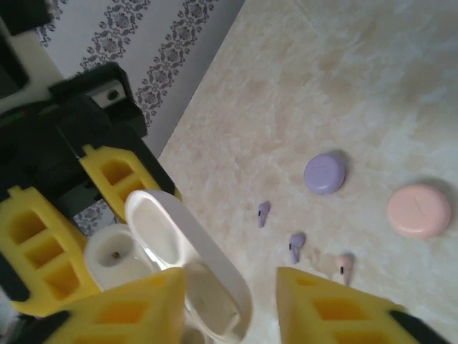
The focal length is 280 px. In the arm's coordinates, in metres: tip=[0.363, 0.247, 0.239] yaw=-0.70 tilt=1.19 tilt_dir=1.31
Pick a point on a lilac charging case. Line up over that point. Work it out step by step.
Lilac charging case: at (325, 171)
Going straight down, the gripper lands at: (231, 281)
Error right in the picture ≈ -0.052 m (as if seen from straight overhead; perspective puts the point's pixel right of the landing spot)
Error up in the picture ≈ 0.152 m
Picture right, in the arm's axes = (cos(yaw), sin(yaw)) = (cos(-0.70), sin(-0.70)) = (0.765, -0.644)
Picture up, in the arm's axes = (-sin(yaw), cos(yaw)) = (0.644, 0.765)
Move = error right × picture right + error up × picture up = -0.052 × (0.765, -0.644) + 0.152 × (0.644, 0.765) = (0.058, 0.150) m
Target = tip + move = (0.363, 0.247) + (0.058, 0.150) = (0.421, 0.397) m
Distance to move = √(0.058² + 0.150²) = 0.161 m
Already lined up (within 0.02 m)? 0.161 ≥ 0.02, so no
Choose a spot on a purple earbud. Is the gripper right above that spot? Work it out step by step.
Purple earbud: at (265, 207)
Going straight down, the gripper lands at: (231, 281)
Error right in the picture ≈ -0.156 m (as if seen from straight overhead; perspective puts the point's pixel right of the landing spot)
Error up in the picture ≈ 0.146 m
Picture right, in the arm's axes = (cos(yaw), sin(yaw)) = (cos(-0.70), sin(-0.70)) = (0.765, -0.644)
Picture up, in the arm's axes = (-sin(yaw), cos(yaw)) = (0.644, 0.765)
Move = error right × picture right + error up × picture up = -0.156 × (0.765, -0.644) + 0.146 × (0.644, 0.765) = (-0.025, 0.212) m
Target = tip + move = (0.363, 0.247) + (-0.025, 0.212) = (0.338, 0.459) m
Distance to move = √((-0.025)² + 0.212²) = 0.213 m
Lined up (within 0.02 m)? 0.213 ≥ 0.02, so no
